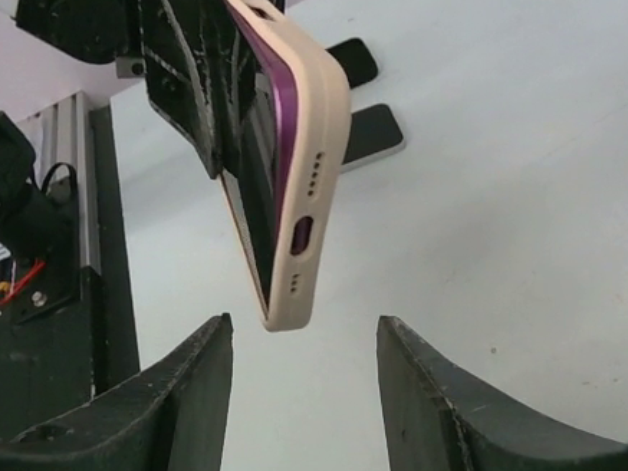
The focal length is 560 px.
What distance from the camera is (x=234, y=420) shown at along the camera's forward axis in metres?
0.39

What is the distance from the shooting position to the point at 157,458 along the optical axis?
0.08 metres

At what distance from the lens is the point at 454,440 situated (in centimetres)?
7.2

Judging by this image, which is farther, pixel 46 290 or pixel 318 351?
pixel 46 290

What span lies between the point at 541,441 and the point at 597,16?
593mm

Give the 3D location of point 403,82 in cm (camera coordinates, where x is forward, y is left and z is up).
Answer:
(58.1, -9.1, 15.5)

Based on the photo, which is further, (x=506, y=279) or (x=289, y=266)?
(x=506, y=279)

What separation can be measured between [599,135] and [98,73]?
25.59 inches

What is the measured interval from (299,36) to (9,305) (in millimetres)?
509

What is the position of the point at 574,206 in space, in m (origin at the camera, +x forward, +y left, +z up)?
(0.417, -0.192, 0.022)

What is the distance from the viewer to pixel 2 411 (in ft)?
1.50

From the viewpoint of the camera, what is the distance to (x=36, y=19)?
0.33 meters

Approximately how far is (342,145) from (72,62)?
0.77 m

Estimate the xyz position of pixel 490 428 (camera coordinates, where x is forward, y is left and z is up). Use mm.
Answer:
(75, -24, -26)

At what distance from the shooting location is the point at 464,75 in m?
0.56

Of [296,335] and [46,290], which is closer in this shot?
[296,335]

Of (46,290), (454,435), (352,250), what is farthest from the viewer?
(46,290)

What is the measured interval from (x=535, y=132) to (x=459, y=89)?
0.325ft

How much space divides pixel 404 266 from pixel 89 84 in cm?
58.8

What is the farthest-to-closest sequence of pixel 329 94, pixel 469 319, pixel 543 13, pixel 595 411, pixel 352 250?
pixel 543 13, pixel 352 250, pixel 469 319, pixel 595 411, pixel 329 94

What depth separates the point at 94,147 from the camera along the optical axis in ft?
2.36

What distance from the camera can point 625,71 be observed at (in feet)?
1.61

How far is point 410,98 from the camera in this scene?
562 millimetres
